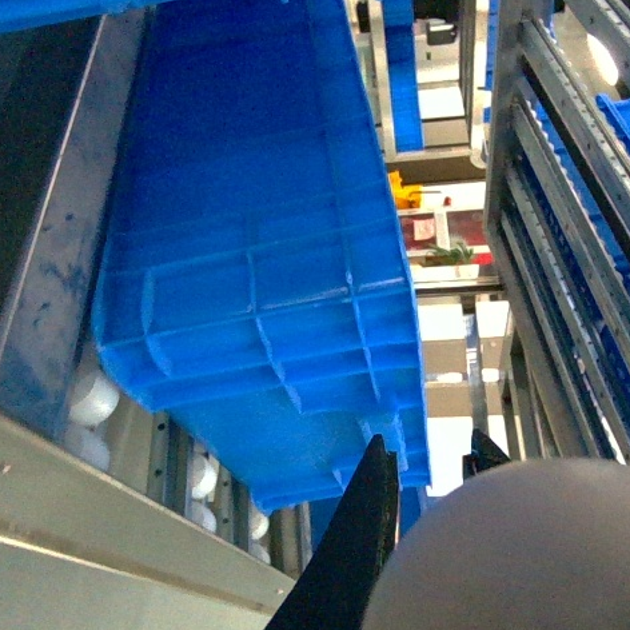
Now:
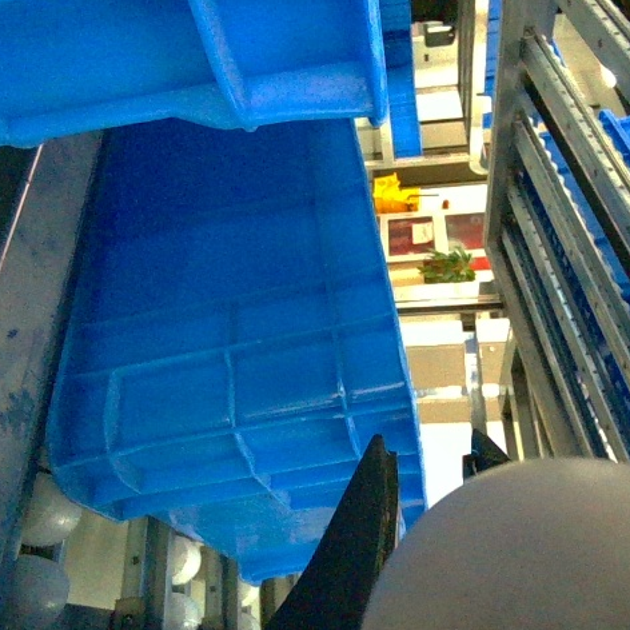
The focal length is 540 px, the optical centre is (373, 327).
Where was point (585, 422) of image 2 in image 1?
[581, 395]
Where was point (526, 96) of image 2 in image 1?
[524, 79]
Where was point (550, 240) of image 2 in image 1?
[547, 220]
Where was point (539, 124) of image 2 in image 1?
[537, 107]
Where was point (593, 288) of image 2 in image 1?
[587, 261]
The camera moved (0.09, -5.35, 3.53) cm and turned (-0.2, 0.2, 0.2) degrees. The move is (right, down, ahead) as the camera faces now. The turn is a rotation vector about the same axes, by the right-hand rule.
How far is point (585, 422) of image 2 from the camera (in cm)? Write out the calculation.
Match in image 1: (581, 395)
Lens distortion: small
Without the rotation = (581, 395) rotated by (0.2, -0.2, -0.2) degrees = (579, 392)
Shift in y = 392 - 422 = -30 px
Pixels from centre = 392 - 327 = 65 px
Depth = (focal length * move down - pixels from centre * move ahead) / shift = (540 * (-5.35) - 65 * 3.53) / (-30) = (-2889 - 229.45) / (-30) = -3118.45 / (-30) = 103.9 cm
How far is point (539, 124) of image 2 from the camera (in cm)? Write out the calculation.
Match in image 1: (537, 107)
Lens distortion: small
Without the rotation = (537, 107) rotated by (0.2, -0.2, -0.2) degrees = (534, 104)
Shift in y = 104 - 124 = -20 px
Pixels from centre = 104 - 327 = -223 px
Depth = (focal length * move down - pixels from centre * move ahead) / shift = (540 * (-5.35) - (-223) * 3.53) / (-20) = (-2889 - (-787.19)) / (-20) = -2101.81 / (-20) = 105.1 cm
